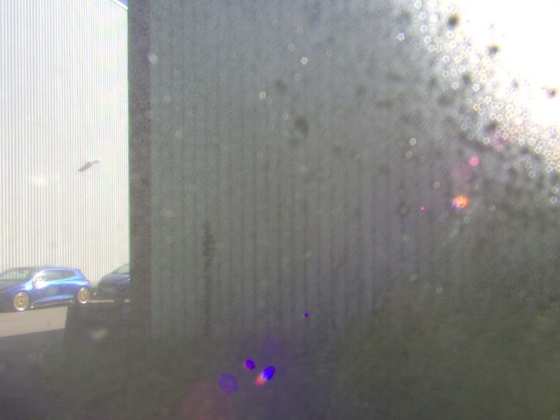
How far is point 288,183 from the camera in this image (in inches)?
277

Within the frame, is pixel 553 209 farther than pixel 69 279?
No

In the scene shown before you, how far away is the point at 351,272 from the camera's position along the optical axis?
6.61 metres

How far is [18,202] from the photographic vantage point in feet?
77.8

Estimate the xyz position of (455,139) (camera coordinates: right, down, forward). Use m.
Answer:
(2.12, -0.82, 6.16)

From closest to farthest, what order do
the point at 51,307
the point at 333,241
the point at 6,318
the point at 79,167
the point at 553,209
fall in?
the point at 553,209, the point at 333,241, the point at 6,318, the point at 51,307, the point at 79,167

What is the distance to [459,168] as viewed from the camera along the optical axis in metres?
6.12

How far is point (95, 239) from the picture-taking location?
27455mm

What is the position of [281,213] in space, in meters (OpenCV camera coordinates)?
(0.04, 0.05, 7.08)

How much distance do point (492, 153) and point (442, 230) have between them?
1.06m

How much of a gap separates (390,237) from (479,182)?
127cm

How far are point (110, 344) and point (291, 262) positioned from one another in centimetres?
266

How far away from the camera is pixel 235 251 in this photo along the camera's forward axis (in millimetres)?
7289

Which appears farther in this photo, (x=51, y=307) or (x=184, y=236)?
(x=51, y=307)

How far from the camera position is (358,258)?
658 centimetres

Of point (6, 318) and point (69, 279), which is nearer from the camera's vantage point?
point (6, 318)

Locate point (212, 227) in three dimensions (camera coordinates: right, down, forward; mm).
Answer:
(-912, 251, 7476)

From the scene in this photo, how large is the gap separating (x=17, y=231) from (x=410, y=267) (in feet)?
69.7

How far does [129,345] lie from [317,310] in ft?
8.64

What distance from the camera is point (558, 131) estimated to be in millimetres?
5713

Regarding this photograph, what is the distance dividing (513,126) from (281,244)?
10.7 ft

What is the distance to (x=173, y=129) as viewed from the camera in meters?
7.84

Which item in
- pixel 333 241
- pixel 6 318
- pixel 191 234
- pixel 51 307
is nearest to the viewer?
pixel 333 241
